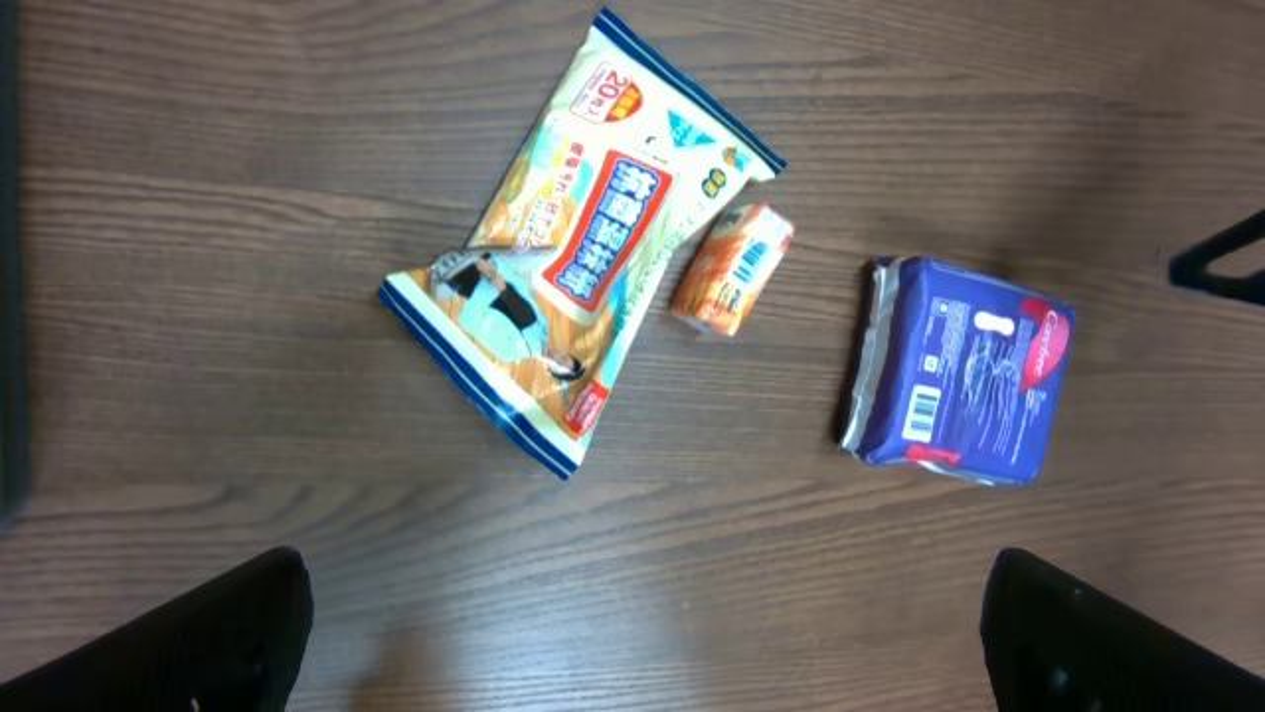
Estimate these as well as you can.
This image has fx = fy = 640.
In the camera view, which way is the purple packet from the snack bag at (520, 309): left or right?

Right.

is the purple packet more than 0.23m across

No.

